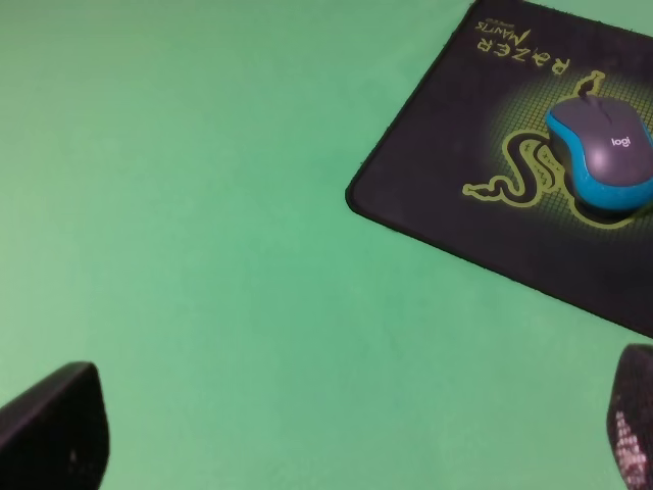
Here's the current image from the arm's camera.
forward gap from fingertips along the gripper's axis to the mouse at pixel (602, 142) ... 28.4 centimetres
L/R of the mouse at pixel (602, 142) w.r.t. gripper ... right
